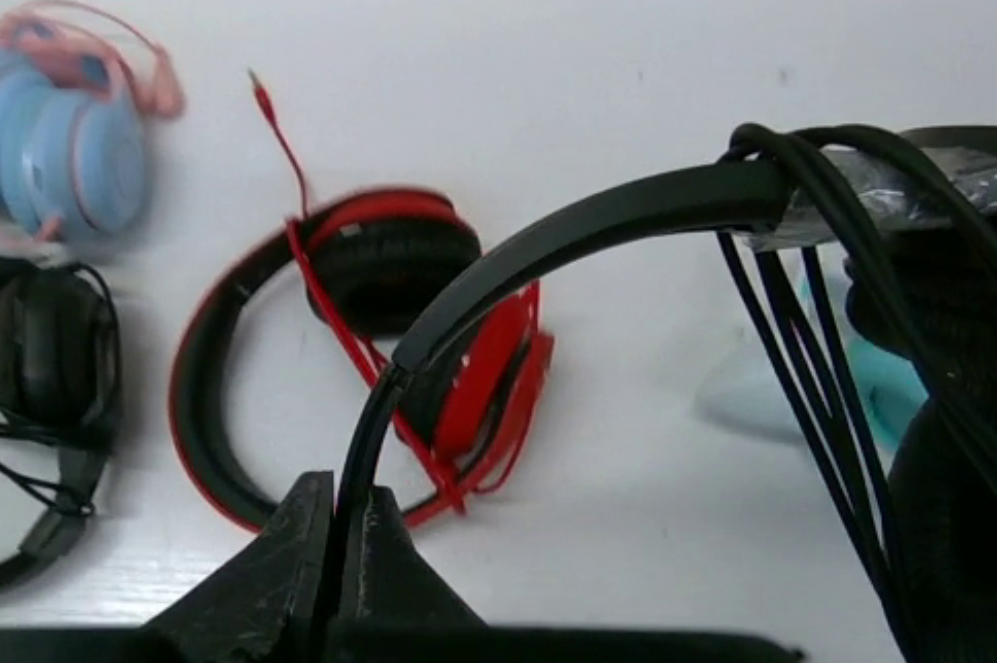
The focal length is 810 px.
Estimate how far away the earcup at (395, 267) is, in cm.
37.8
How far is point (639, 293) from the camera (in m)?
0.435
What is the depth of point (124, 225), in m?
0.453
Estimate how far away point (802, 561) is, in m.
0.388
